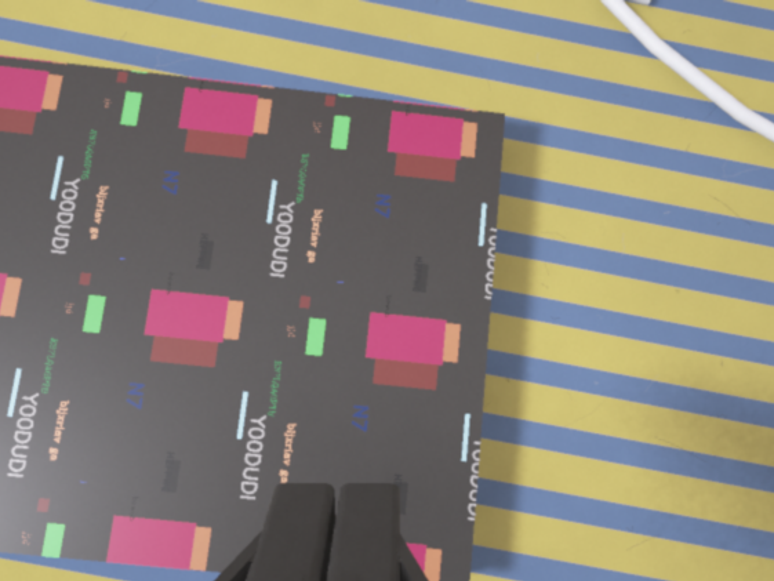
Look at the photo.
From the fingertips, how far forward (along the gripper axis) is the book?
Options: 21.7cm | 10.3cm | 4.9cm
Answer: 10.3cm
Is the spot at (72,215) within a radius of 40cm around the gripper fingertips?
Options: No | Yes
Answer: Yes
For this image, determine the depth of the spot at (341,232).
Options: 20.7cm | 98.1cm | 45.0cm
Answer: 20.7cm
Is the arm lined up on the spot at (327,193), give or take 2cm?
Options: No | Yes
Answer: No
